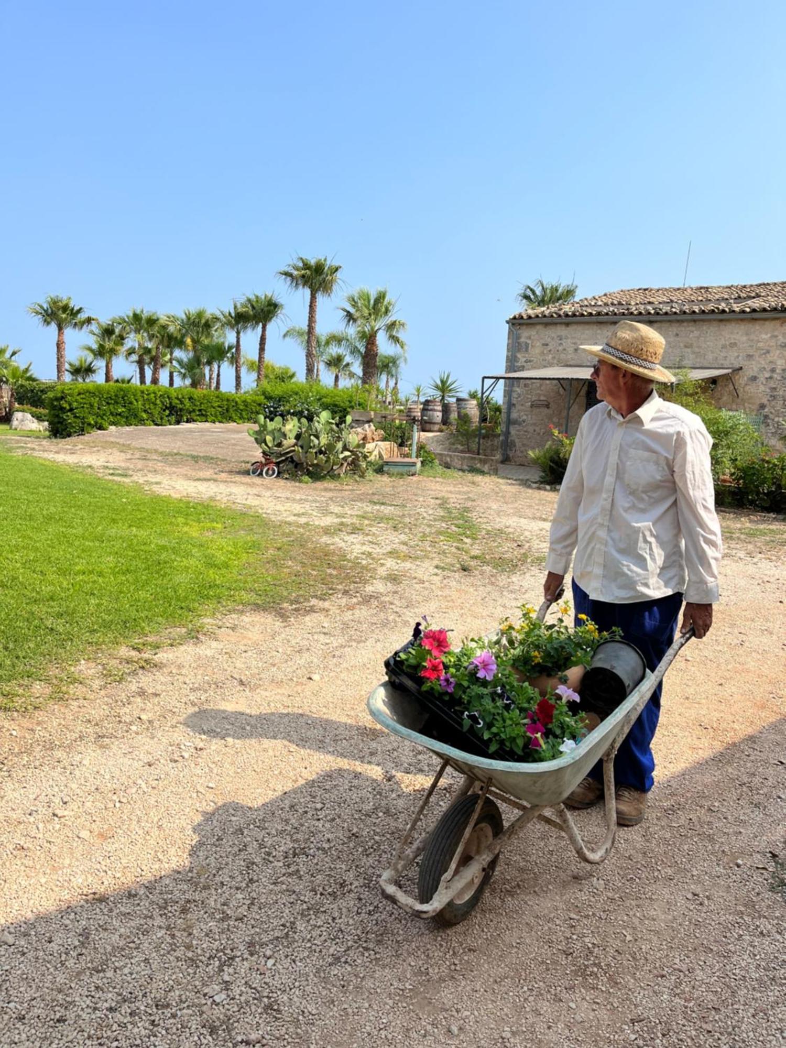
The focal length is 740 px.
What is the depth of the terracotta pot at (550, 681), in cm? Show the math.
Opposite edges: (517, 676), (585, 670)
True span ≈ 24.9 cm
Span in pixels = √((585 - 517)² + (676 - 670)²) = 68 px
Depth = focal length · true span / span in pixels = 740 · 24.9 / 68 = 271.0 cm
